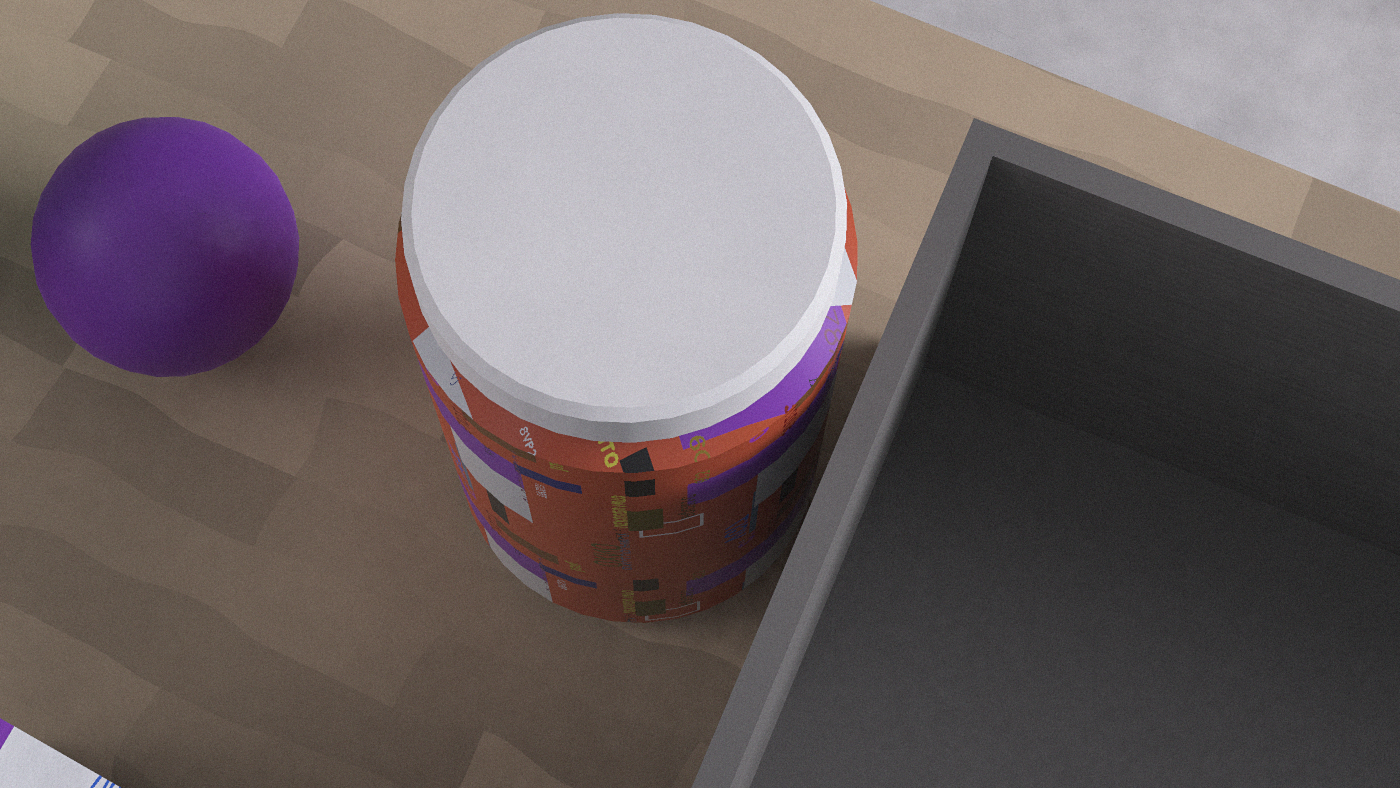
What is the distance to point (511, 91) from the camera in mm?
365

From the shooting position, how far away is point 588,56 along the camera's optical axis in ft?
1.20

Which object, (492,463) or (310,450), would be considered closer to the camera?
(492,463)

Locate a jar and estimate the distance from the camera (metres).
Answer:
(629, 307), 0.352 metres

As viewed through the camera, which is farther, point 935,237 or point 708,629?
point 708,629

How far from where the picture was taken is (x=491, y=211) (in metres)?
0.36

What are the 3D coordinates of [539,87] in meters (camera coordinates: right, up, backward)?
(-0.028, 0.053, -0.365)

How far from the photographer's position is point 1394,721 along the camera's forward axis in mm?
473

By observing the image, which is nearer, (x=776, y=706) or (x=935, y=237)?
(x=935, y=237)

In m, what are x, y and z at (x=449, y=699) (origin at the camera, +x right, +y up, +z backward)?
(-0.057, -0.069, -0.475)

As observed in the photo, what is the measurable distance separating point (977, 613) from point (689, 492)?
0.404 ft

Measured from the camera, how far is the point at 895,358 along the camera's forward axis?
14.78 inches

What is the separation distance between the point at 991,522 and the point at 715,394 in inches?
6.16

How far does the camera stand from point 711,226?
0.36 metres

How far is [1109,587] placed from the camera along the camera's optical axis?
0.48 m

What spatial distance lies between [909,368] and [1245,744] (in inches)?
5.33

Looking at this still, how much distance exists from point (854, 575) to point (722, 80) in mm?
155

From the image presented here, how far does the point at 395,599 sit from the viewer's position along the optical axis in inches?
19.01
